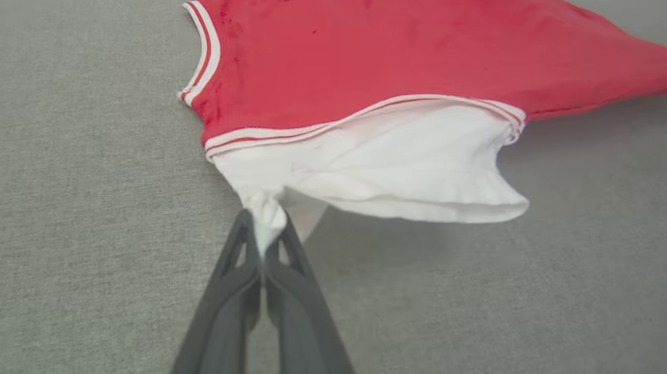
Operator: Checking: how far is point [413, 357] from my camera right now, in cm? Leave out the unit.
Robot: 18.6
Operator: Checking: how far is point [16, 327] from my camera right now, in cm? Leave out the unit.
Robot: 15.1
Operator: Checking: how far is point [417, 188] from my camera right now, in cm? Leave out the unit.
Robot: 14.1
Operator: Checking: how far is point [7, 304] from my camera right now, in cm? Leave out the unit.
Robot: 15.5
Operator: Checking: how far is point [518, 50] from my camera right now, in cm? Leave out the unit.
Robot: 34.7
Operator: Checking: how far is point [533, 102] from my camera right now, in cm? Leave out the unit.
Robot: 28.0
